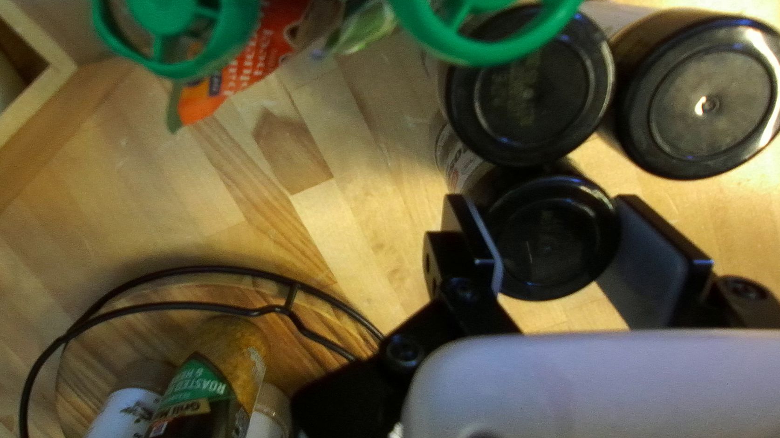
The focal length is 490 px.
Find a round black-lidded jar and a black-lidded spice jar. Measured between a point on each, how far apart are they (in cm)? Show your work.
Round black-lidded jar: at (524, 105), depth: about 13.2 cm
Black-lidded spice jar: at (701, 100), depth: about 13.0 cm
Gap across the image: about 4.6 cm
Depth gap = 13.2 - 13.0 = 0.2 cm
Total distance = sqrt(gap across the image^2 + depth gap^2) = sqrt(4.6^2 + 0.2^2) = 4.6 cm
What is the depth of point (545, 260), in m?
0.149
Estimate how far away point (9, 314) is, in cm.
31.5
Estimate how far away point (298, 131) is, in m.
0.250
